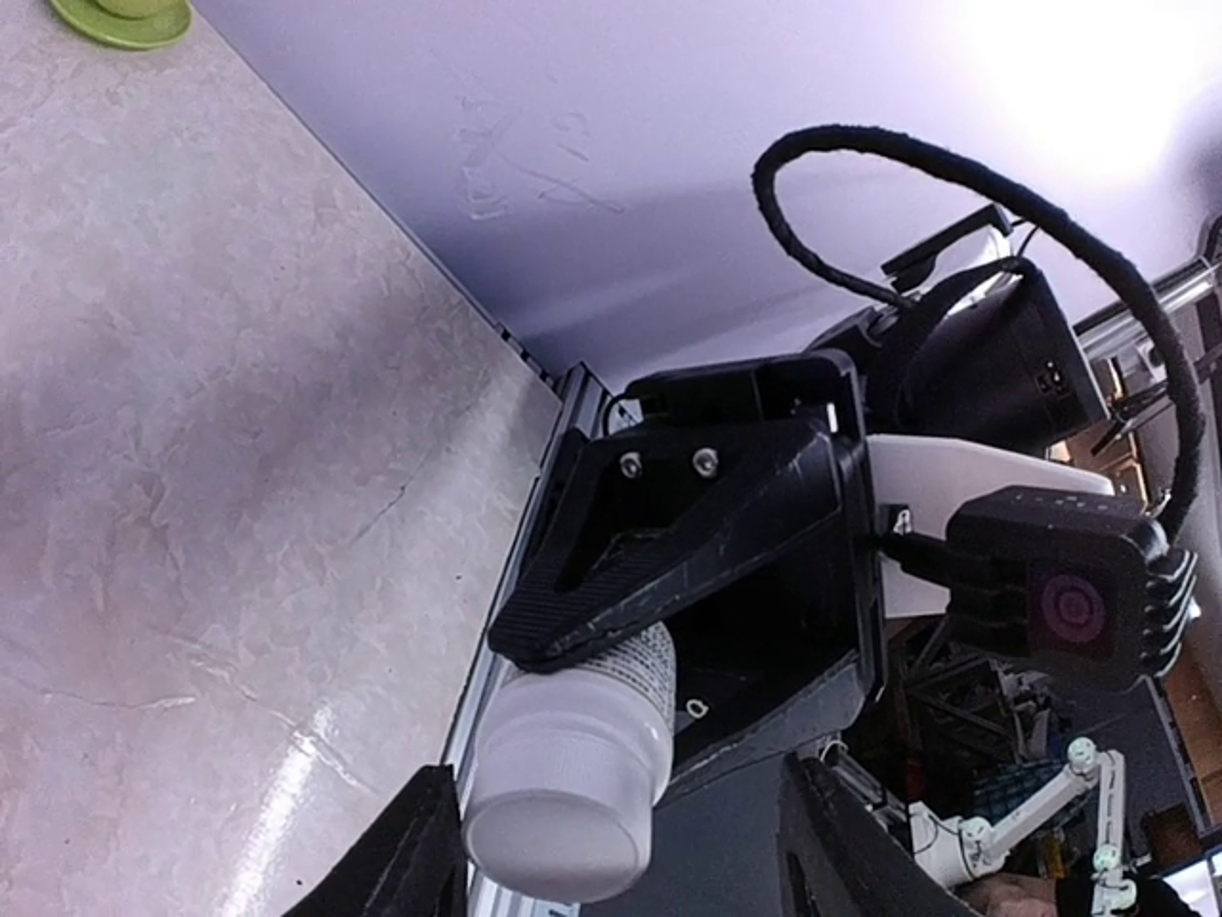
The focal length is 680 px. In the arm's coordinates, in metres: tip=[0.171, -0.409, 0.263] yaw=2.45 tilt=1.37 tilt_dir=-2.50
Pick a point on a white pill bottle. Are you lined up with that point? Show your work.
White pill bottle: pixel (573, 765)
Going straight down, the gripper lands at: (621, 793)
Error right in the image: about -0.012 m
Error up in the image: about 0.002 m
Image right, in the arm's axes = (cos(yaw), sin(yaw)) = (cos(2.45), sin(2.45)) = (-0.770, 0.638)
Image up, in the arm's axes = (-sin(yaw), cos(yaw)) = (-0.638, -0.770)
Move = error right * image right + error up * image up = -0.012 * (-0.770, 0.638) + 0.002 * (-0.638, -0.770) = (0.008, -0.009) m
Target = tip + move = (0.171, -0.409) + (0.008, -0.009) = (0.179, -0.418) m
Distance to move = sqrt(0.008^2 + (-0.009)^2) = 0.012 m
Lined up (within 0.02 m)? 0.012 < 0.02, so yes
